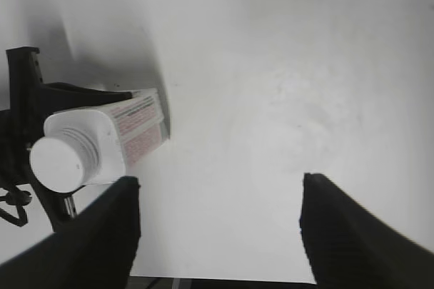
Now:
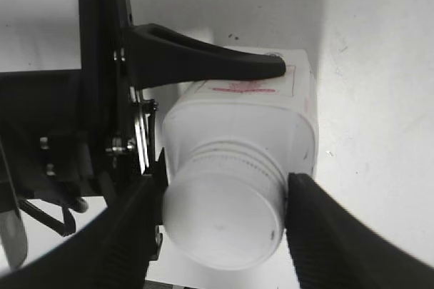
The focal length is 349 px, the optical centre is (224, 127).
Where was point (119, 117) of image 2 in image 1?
[33, 133]
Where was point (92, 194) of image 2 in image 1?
[22, 181]
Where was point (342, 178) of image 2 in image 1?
[201, 168]
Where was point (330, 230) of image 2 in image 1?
on the gripper
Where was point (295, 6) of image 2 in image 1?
[144, 64]
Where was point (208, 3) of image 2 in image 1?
[98, 68]
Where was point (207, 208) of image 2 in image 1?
[48, 157]
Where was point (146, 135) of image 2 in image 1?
hidden
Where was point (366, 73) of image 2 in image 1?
[192, 97]
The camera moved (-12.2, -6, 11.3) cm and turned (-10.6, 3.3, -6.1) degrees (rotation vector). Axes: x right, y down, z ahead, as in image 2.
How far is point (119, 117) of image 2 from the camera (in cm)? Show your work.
Same point in image 1: (33, 133)
Lens distortion: small
Without the rotation = (33, 133) rotated by (10.6, -3.3, 6.1) degrees = (6, 44)
Parallax in x = 6 − 119 = -113 px
Pixels from centre = 6 − 224 = -218 px
Depth = (focal length × move right − pixels from centre × move ahead) / parallax = (349 × (-12.2) − (-218) × 11.3) / (-113) = (-4257.8 − (-2463.4)) / (-113) = -1794.4 / (-113) = 15.9 cm
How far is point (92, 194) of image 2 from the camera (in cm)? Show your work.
Same point in image 1: (22, 181)
Lens distortion: small
Without the rotation = (22, 181) rotated by (10.6, -3.3, 6.1) degrees = (-6, 93)
Parallax in y = 93 − 194 = -101 px
Pixels from centre = 93 − 127 = -34 px
Depth = (focal length × move down − pixels from centre × move ahead) / parallax = (349 × (-6) − (-34) × 11.3) / (-101) = (-2094 − (-384.2)) / (-101) = -1709.8 / (-101) = 16.9 cm
